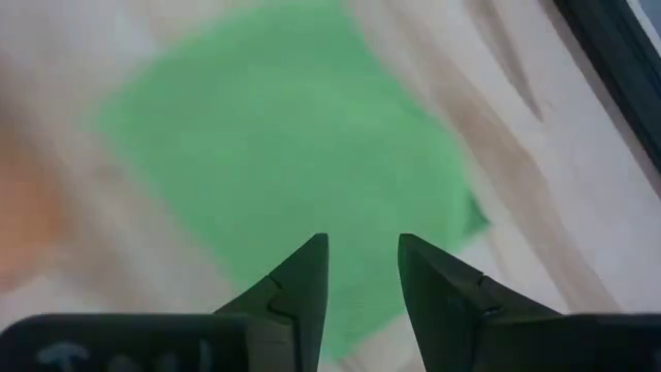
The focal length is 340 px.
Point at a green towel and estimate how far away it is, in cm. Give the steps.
Position in the image: (270, 130)
Endpoints: (209, 245), (398, 83)
Size in the image = √((398 - 209)² + (245 - 83)²) = 249 px
Actual size ≈ 16.2 cm
Depth = focal length · actual size / size in the image = 340 · 16.2 / 249 = 22.1 cm
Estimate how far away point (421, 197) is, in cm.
21.9
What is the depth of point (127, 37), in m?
0.214
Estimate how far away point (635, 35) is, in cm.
20.2
